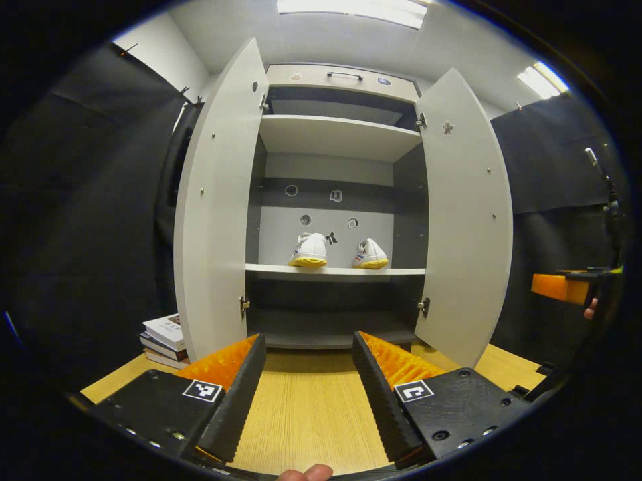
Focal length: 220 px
the point at [137, 236] to the point at [361, 182] dist (cm): 93.3
the point at [188, 123] to the point at [348, 377] dist (cm): 140.1
the point at [433, 210] to the point at [291, 357] dist (cm): 56.4
the point at [419, 297] distance from viewpoint (cm): 47.9
the point at [348, 377] camera range (cm): 40.7
the point at [361, 182] depth (from camera) (cm): 73.2
depth to the point at [291, 357] (cm): 49.9
